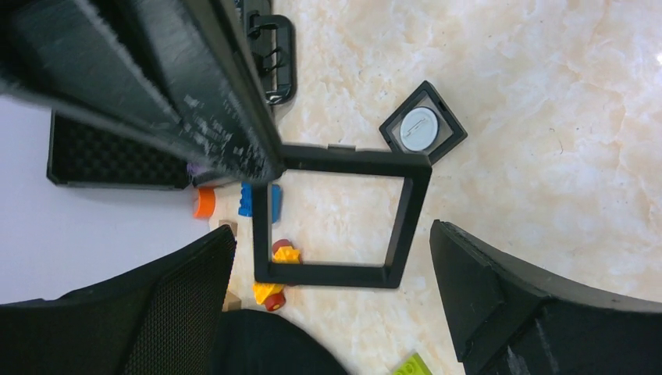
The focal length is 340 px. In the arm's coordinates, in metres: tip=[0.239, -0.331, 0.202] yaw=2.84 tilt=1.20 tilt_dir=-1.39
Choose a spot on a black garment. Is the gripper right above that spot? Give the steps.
Black garment: at (263, 345)
Spot straight below the gripper: (512, 228)
Offset right in the picture ≈ -0.329 m
Offset up in the picture ≈ -0.170 m
Picture right, in the arm's axes = (cos(yaw), sin(yaw)) = (cos(2.84), sin(2.84)) = (-0.955, 0.297)
Picture up, in the arm's axes = (-sin(yaw), cos(yaw)) = (-0.297, -0.955)
Move = offset right · picture right + offset up · picture up = -0.329 · (-0.955, 0.297) + (-0.170) · (-0.297, -0.955) = (0.365, 0.065) m
Target = tip + move = (0.239, -0.331) + (0.365, 0.065) = (0.604, -0.266) m
Distance to move = √(0.365² + 0.065²) = 0.371 m
Lined up (within 0.02 m)? 0.371 ≥ 0.02, so no
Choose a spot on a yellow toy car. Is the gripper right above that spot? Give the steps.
Yellow toy car: at (269, 297)
Spot straight below the gripper: (512, 228)
Offset right in the picture ≈ -0.317 m
Offset up in the picture ≈ -0.102 m
Picture right, in the arm's axes = (cos(yaw), sin(yaw)) = (cos(2.84), sin(2.84)) = (-0.955, 0.297)
Picture up, in the arm's axes = (-sin(yaw), cos(yaw)) = (-0.297, -0.955)
Move = offset right · picture right + offset up · picture up = -0.317 · (-0.955, 0.297) + (-0.102) · (-0.297, -0.955) = (0.333, 0.003) m
Target = tip + move = (0.239, -0.331) + (0.333, 0.003) = (0.572, -0.328) m
Distance to move = √(0.333² + 0.003²) = 0.333 m
Lined up (within 0.02 m)? 0.333 ≥ 0.02, so no
